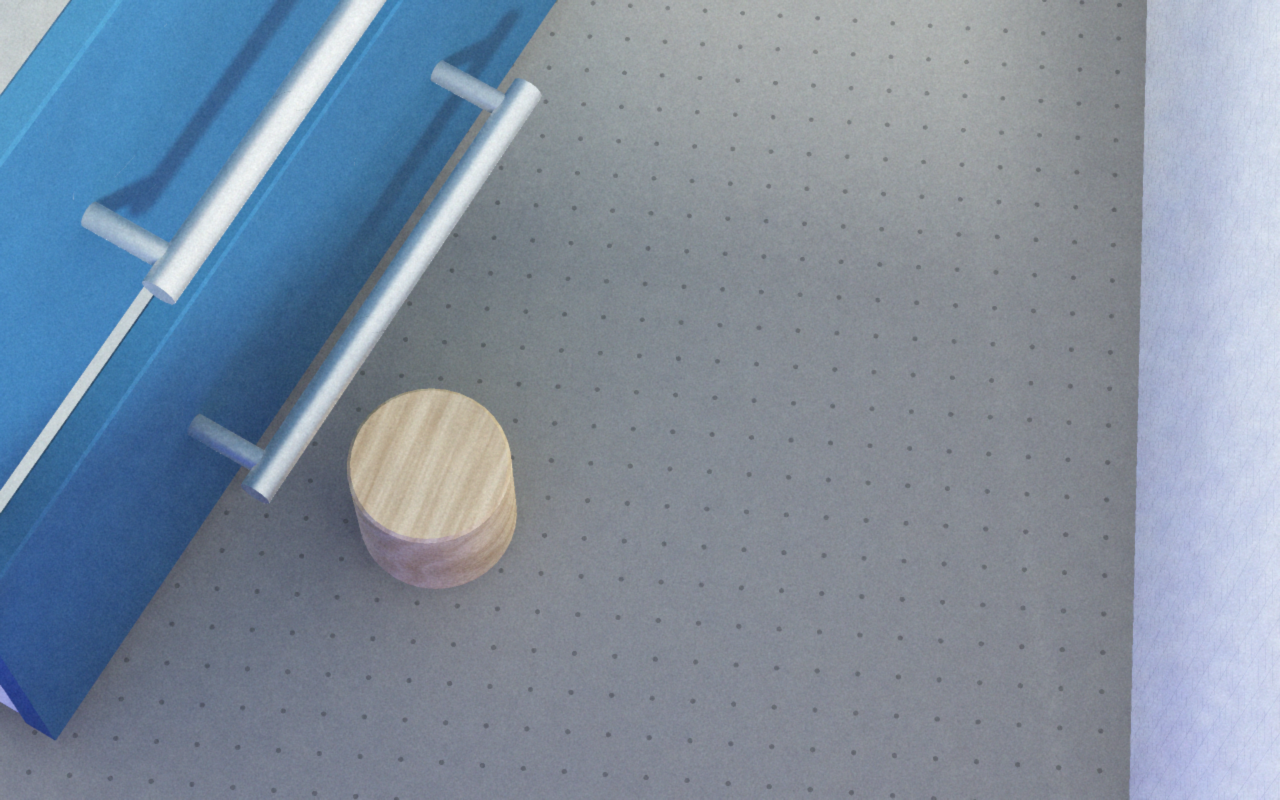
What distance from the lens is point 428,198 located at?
46.15 inches

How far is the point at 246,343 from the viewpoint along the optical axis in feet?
3.480

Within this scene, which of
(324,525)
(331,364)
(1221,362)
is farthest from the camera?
(324,525)

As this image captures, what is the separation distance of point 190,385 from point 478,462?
0.345 ft

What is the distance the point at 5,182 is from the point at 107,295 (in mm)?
112

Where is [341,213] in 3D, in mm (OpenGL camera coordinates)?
(-100, 62, -1083)

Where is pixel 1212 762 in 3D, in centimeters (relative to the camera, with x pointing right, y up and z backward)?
(16.2, -10.3, -91.9)

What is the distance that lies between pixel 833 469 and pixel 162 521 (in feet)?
0.768

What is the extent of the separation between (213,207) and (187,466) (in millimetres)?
181

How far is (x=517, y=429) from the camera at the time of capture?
1.140 meters

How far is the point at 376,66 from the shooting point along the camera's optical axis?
1.039 metres

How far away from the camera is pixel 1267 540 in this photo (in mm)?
853

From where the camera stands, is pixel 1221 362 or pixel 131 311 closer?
pixel 1221 362

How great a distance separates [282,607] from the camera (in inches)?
43.98

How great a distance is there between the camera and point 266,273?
1043 mm

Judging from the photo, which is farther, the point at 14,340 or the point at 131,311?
the point at 131,311

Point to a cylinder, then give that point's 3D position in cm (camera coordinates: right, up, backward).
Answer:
[433, 488], at (-6.9, -2.9, -107.7)

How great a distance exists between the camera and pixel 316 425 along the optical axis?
105.1 centimetres
